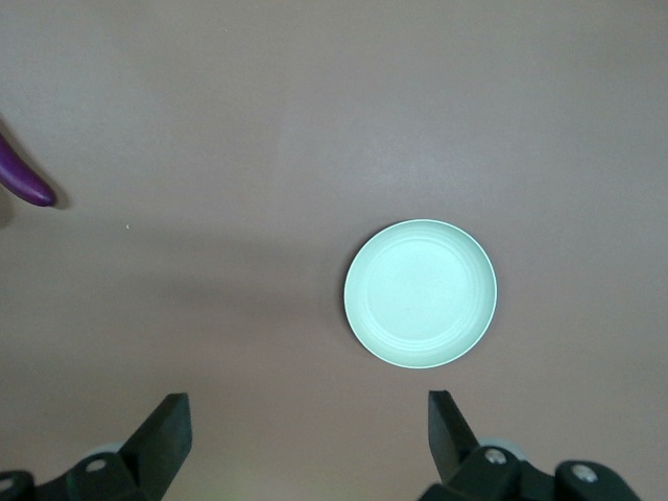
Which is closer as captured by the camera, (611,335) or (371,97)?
(371,97)

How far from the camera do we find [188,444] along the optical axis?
146mm

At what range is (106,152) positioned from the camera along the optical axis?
1.932ft

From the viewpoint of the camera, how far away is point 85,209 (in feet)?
1.969

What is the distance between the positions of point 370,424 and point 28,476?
59.7 centimetres

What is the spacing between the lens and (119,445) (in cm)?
64.9

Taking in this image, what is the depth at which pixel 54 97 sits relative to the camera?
579 mm

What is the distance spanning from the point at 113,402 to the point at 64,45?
21.26 inches

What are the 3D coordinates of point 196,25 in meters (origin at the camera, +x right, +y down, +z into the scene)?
(-0.197, -0.319, 0.564)

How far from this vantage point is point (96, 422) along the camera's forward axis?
0.644 m

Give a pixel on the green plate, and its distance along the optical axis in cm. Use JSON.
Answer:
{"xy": [421, 293], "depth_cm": 60.9}

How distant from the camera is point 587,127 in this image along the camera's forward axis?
57.6cm

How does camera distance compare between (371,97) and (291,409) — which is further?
(291,409)

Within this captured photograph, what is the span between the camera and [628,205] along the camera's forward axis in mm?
590

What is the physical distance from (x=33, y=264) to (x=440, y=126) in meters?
0.645

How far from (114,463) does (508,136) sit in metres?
0.608

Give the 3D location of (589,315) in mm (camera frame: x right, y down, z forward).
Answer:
(387, 97, 613)
